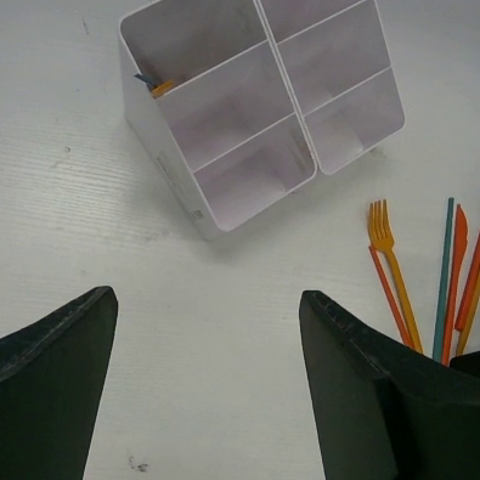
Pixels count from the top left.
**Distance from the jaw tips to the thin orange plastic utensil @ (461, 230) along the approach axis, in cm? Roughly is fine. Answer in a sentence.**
Measured along the approach axis, the fingertips are short of the thin orange plastic utensil @ (461, 230) by 23 centimetres.

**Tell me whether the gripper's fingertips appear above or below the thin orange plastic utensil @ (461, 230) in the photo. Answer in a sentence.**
The gripper's fingertips appear below the thin orange plastic utensil @ (461, 230) in the photo.

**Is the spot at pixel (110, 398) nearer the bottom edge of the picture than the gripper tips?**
Yes.

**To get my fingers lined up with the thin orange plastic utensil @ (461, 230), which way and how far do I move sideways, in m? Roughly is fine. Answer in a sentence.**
The left/right gap between the gripper fingers and the thin orange plastic utensil @ (461, 230) measures 0.24 metres right.

